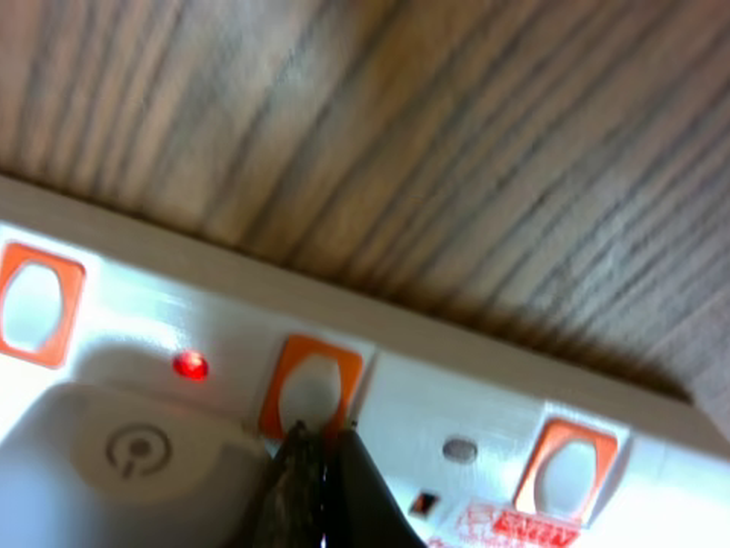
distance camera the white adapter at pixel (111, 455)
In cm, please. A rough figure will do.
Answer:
7 centimeters.
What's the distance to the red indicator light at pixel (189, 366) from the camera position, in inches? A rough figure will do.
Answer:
Roughly 4 inches from the viewpoint.
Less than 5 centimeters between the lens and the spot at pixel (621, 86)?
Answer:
no
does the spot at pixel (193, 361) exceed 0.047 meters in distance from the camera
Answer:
yes
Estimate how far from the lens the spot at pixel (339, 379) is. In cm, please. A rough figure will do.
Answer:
Maybe 9 centimeters.
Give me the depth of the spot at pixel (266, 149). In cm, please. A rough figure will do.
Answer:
Depth: 10 centimeters.
